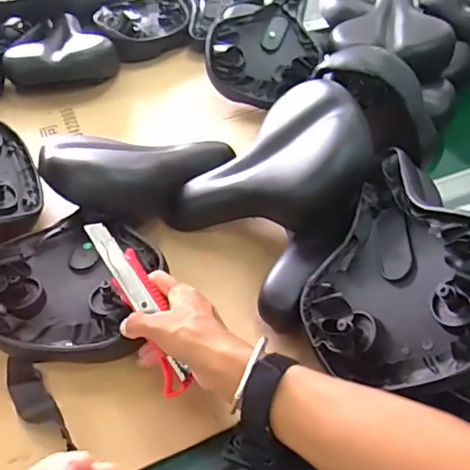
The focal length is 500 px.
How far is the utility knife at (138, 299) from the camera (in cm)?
45.5
